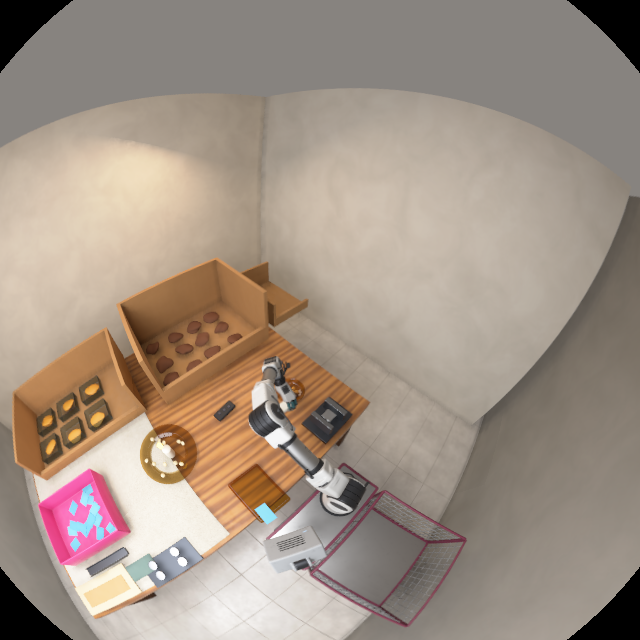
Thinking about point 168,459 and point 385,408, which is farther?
point 385,408

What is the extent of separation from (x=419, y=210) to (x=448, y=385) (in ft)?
5.25

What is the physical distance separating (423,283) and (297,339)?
1.53 m

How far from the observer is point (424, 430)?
6.616 feet

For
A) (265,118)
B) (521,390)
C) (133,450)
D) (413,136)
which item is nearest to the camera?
(133,450)

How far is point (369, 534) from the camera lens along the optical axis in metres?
0.96

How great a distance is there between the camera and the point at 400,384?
7.927 ft

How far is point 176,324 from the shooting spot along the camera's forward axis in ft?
5.62

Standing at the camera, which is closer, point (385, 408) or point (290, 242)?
point (385, 408)

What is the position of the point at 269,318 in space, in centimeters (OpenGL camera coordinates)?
(-38.4, 1.1, -182.4)

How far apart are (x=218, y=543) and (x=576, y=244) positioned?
2.57 meters

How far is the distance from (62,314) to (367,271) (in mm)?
2924

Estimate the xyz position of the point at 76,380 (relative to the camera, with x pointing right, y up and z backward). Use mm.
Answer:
(-1771, -440, -1096)

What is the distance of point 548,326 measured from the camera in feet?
3.94

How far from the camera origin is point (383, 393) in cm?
231.8

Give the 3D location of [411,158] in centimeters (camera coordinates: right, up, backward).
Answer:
(64.8, 114.4, -137.8)

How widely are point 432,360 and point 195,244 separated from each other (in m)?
2.65

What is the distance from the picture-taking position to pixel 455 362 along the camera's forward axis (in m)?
1.91

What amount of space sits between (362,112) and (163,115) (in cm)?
166.1

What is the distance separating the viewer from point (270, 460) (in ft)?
3.61

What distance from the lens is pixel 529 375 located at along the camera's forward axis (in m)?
1.56

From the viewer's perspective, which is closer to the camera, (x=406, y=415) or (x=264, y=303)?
(x=264, y=303)

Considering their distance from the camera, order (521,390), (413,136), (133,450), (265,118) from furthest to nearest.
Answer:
(265,118), (521,390), (413,136), (133,450)
